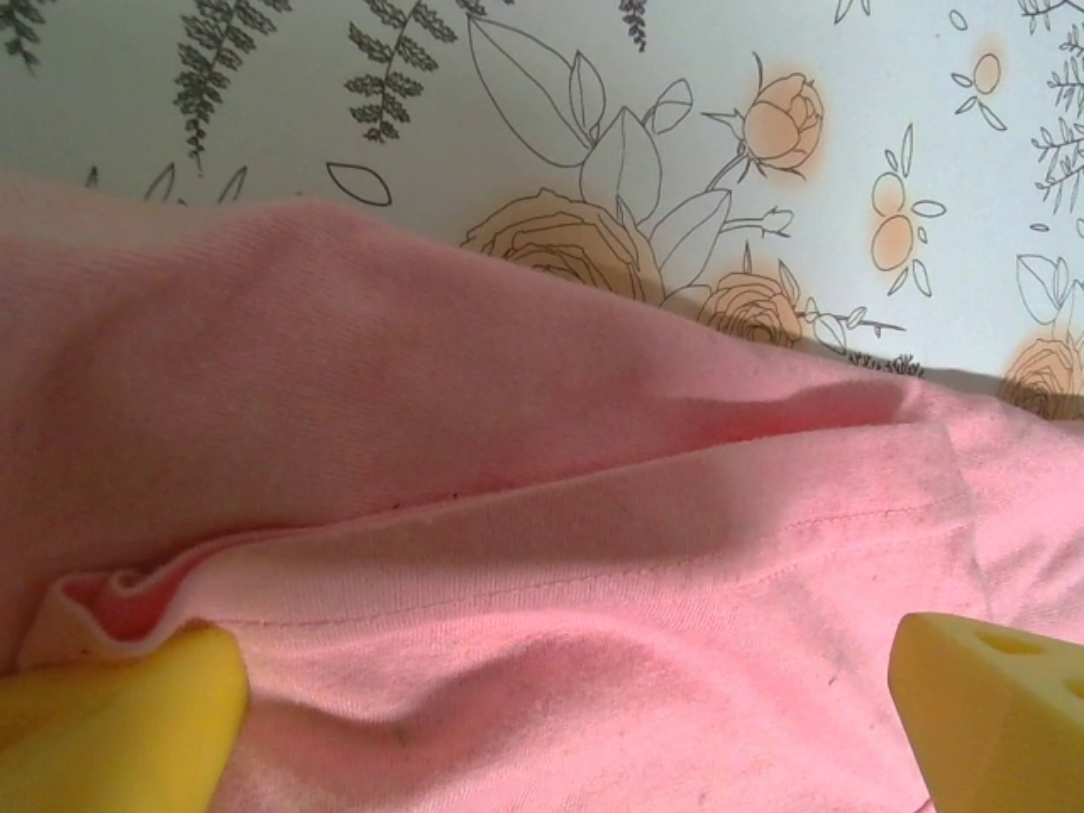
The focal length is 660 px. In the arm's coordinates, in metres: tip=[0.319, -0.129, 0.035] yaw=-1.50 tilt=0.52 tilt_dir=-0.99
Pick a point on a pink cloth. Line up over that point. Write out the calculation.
Pink cloth: pixel (539, 542)
Going straight down, the gripper lands at: (525, 611)
Offset right in the image ~ 0.004 m
Offset up in the image ~ 0.010 m
Image right, in the arm's axes = (cos(yaw), sin(yaw)) = (cos(-1.50), sin(-1.50)) = (0.071, -0.997)
Image up, in the arm's axes = (-sin(yaw), cos(yaw)) = (0.997, 0.071)
Move = offset right * image right + offset up * image up = 0.004 * (0.071, -0.997) + 0.010 * (0.997, 0.071) = (0.010, -0.003) m
Goal = tip + move = (0.319, -0.129) + (0.010, -0.003) = (0.329, -0.132) m
Distance to move = sqrt(0.010**2 + (-0.003)**2) = 0.010 m
Already lined up (within 0.02 m)? 0.010 < 0.02, so yes
